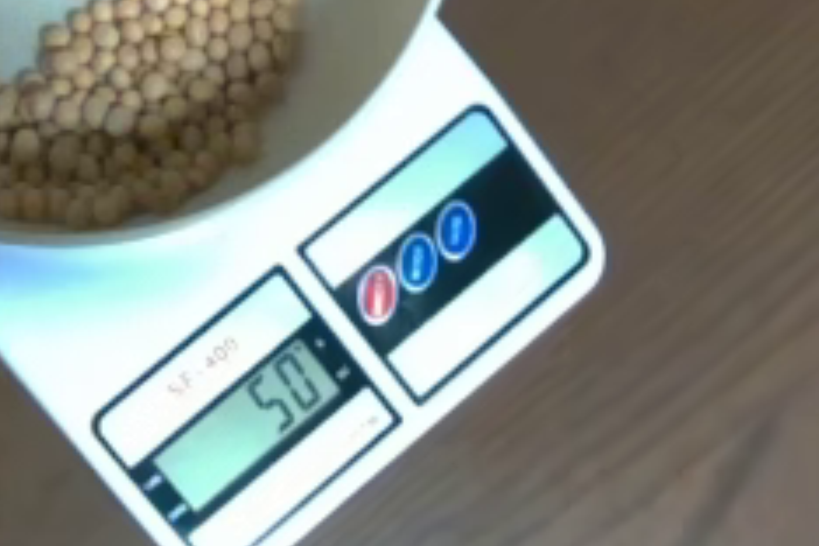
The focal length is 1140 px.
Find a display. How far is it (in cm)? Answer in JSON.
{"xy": [285, 393], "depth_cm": 31.1}
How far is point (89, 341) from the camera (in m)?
0.304
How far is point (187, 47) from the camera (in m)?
0.284
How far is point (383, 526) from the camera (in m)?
0.327
